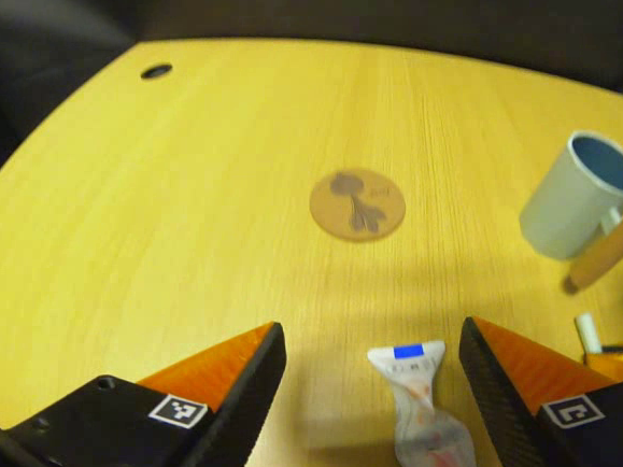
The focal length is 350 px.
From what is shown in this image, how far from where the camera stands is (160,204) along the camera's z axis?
306 millimetres

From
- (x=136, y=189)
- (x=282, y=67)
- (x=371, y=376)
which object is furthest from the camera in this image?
(x=282, y=67)

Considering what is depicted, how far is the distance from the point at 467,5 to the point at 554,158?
0.33 m

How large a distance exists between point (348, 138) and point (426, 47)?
313mm

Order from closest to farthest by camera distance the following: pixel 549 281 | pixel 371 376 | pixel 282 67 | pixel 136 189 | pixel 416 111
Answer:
pixel 371 376
pixel 549 281
pixel 136 189
pixel 416 111
pixel 282 67

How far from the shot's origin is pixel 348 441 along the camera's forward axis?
178 mm

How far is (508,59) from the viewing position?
46.1 cm

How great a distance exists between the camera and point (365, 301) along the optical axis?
0.24 metres

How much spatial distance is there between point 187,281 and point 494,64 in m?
0.60

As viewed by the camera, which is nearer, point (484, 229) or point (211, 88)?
point (484, 229)

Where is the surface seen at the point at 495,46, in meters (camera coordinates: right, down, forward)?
(0.307, -0.361, 0.446)

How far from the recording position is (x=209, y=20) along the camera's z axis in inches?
18.31

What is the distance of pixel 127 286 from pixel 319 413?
18.2 centimetres

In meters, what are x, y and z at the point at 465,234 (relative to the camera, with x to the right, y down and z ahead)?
(0.130, 0.003, 0.273)

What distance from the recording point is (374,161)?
0.33 meters

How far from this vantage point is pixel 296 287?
9.97 inches

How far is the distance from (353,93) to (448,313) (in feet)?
1.09

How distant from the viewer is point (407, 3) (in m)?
0.41

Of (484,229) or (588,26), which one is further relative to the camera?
(588,26)

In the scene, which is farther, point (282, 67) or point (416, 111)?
point (282, 67)

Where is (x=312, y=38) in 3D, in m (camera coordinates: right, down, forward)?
(-0.013, -0.370, 0.497)

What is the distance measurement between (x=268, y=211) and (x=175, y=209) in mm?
89

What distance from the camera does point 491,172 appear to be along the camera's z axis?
1.020 ft
